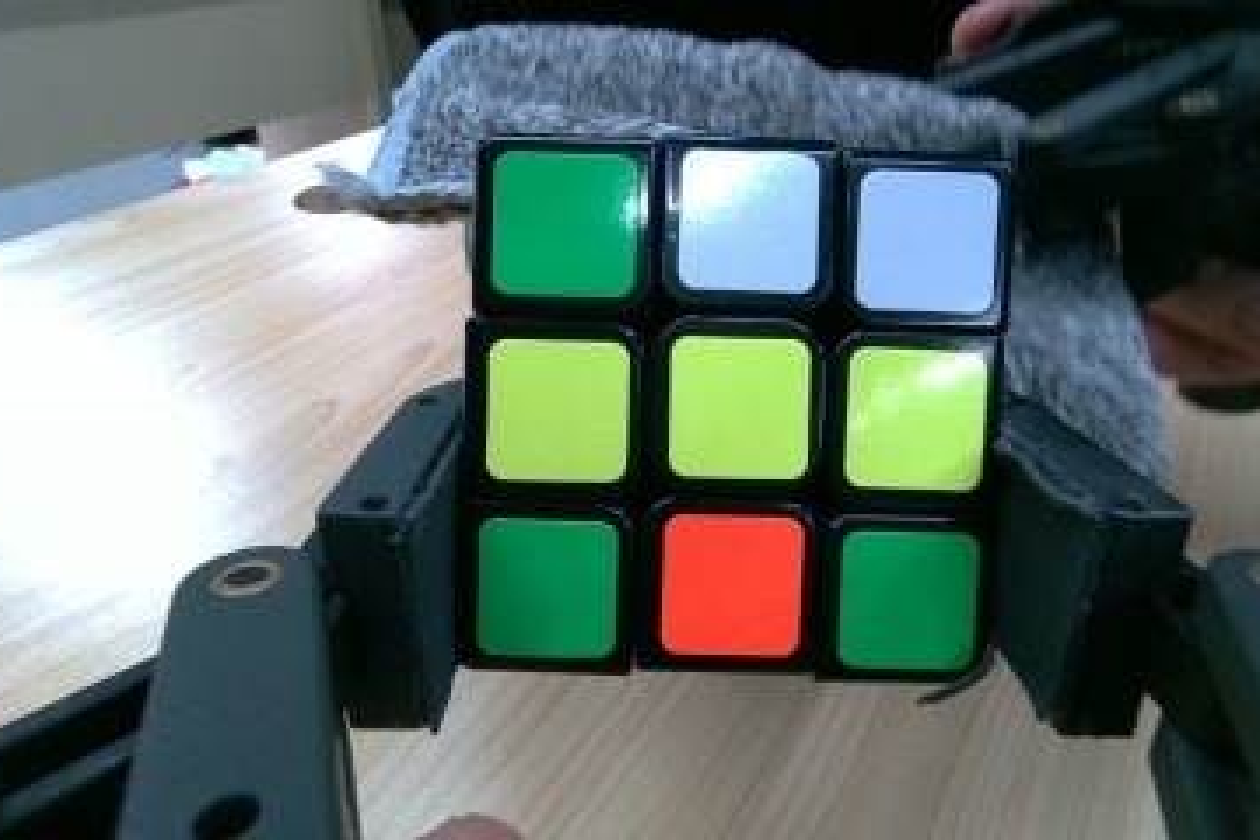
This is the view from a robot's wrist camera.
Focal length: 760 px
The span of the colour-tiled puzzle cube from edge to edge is 58 mm.
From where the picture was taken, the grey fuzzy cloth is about 147 mm away.
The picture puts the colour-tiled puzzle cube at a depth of 83 mm.
